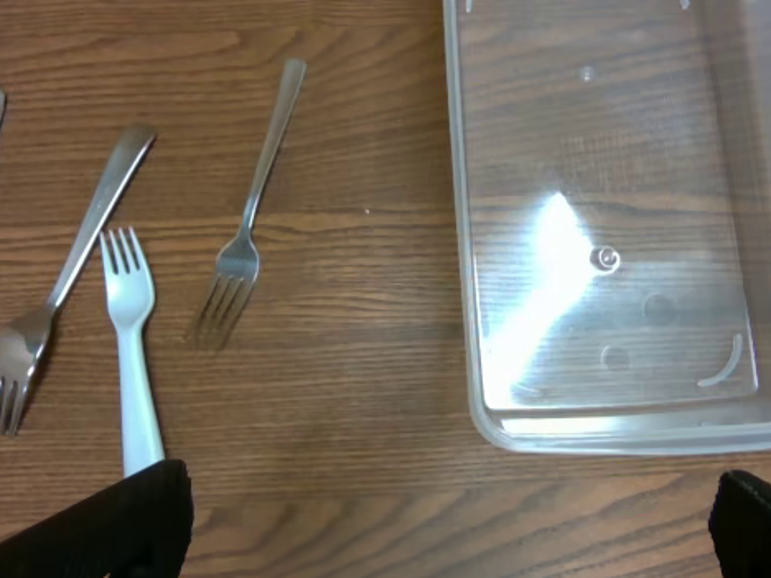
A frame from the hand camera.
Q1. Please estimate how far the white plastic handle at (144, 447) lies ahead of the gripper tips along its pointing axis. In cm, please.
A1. Roughly 14.4 cm ahead of the tips.

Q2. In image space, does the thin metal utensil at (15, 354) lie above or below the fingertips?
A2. In the frame, the thin metal utensil at (15, 354) is above the fingertips.

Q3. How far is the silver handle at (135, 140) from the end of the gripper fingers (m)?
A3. The fingertips are 0.314 m from the silver handle at (135, 140).

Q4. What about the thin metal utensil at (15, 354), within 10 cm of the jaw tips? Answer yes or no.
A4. No

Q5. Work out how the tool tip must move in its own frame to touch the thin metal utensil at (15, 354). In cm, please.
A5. The TCP reaches the thin metal utensil at (15, 354) after a tool-frame translation of 23.1 cm to the left, 7.8 cm down and 16.7 cm forward.

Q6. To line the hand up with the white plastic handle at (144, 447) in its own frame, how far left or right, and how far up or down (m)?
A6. In the gripper's own frame, pointing the fingers straight at the white plastic handle at (144, 447) calls for a shift of 0.162 m to the left and 0.120 m down.

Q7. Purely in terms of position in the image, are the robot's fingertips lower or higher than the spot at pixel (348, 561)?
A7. In the image, the robot's fingertips appear higher than the spot at pixel (348, 561).

